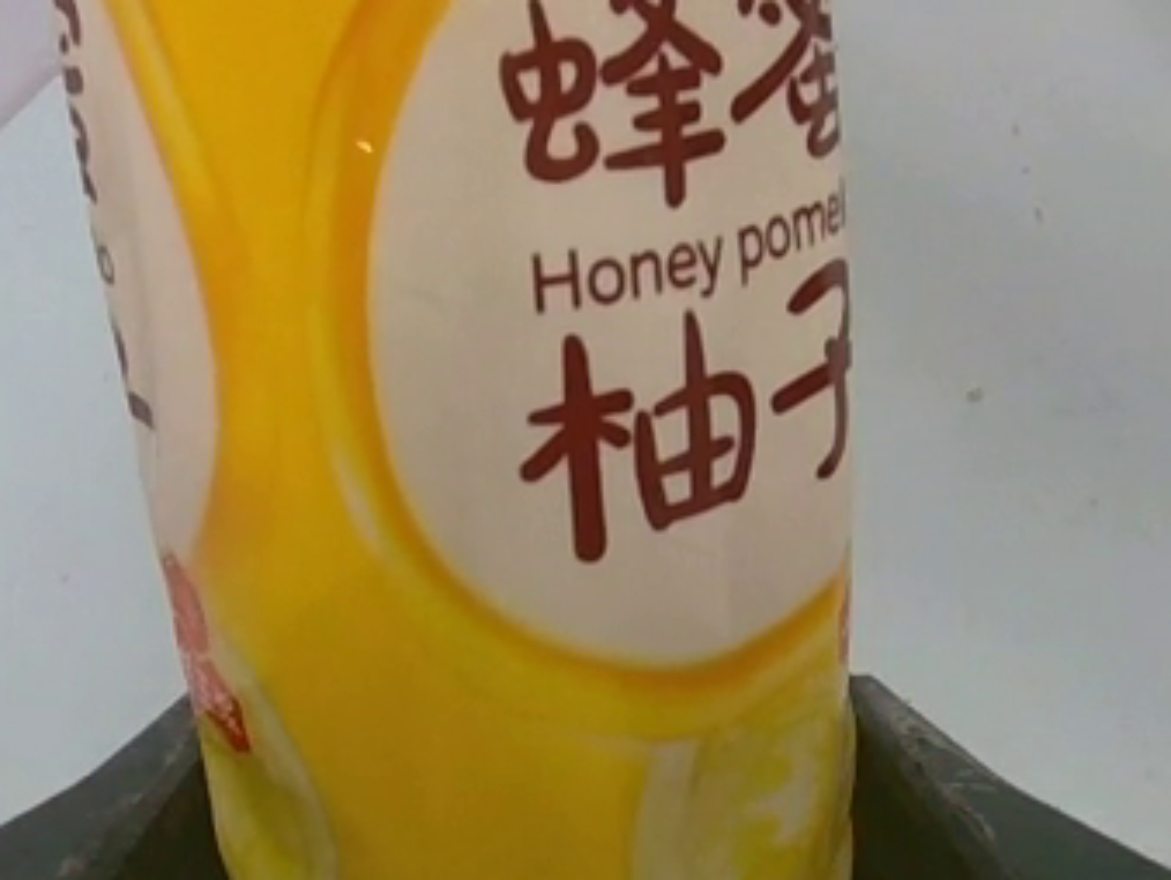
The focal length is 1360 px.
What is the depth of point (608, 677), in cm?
9.2
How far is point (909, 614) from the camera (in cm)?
37.2
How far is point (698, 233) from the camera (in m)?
0.083
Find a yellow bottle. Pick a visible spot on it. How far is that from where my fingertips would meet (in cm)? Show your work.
Where the fingertips would meet: at (556, 712), depth ≈ 14.9 cm
Yellow bottle: at (441, 1), depth ≈ 7.5 cm
Forward = object depth - fingertip depth = 7.5 - 14.9 = -7.4 cm
Right of the fingertips ≈ -0.5 cm
Down from the fingertips ≈ -4.8 cm
Total distance = √(forward² + right² + down²) = √((-7.4)² + (-0.5)² + (-4.8)²) = 8.8 cm
